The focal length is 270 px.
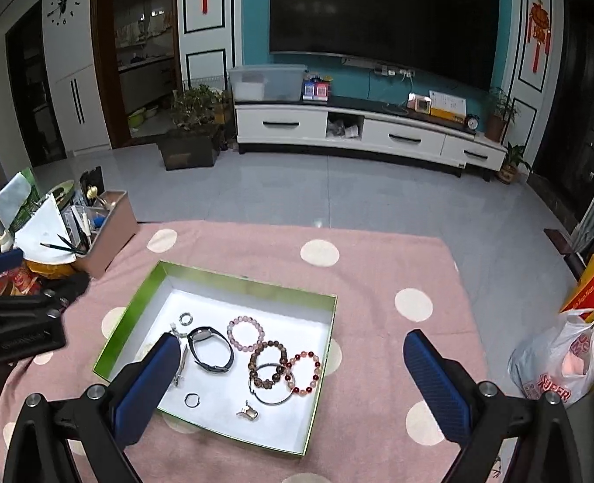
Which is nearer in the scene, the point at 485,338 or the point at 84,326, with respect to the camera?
the point at 84,326

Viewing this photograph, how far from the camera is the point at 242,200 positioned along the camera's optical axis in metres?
1.409

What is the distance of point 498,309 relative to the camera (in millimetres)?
910

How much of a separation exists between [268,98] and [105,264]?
58.77 inches

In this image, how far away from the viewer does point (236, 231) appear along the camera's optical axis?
1.760ft

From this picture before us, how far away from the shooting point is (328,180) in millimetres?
1581

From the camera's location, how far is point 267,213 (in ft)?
4.367

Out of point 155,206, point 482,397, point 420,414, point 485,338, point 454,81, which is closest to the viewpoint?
point 482,397

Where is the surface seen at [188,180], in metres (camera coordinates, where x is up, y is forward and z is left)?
(0.389, 1.572, 0.677)

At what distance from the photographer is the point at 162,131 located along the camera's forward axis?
2352 mm

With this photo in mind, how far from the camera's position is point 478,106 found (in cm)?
159.1

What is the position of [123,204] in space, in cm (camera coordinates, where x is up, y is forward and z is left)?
(8.3, 48.0, 36.4)

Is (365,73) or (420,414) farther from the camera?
(365,73)

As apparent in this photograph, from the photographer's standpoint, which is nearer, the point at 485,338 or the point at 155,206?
the point at 485,338

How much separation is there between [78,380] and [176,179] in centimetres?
151.0

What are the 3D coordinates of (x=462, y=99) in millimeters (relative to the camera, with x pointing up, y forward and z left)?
(1116, 1581, -1277)

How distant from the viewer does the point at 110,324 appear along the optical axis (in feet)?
1.191

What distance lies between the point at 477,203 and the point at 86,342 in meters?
2.039

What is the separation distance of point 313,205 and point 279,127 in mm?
659

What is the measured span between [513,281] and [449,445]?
1191mm

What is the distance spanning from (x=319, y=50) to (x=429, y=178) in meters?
1.177

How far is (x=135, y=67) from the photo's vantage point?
2168mm

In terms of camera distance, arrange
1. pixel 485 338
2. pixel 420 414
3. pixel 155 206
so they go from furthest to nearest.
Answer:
pixel 155 206
pixel 485 338
pixel 420 414
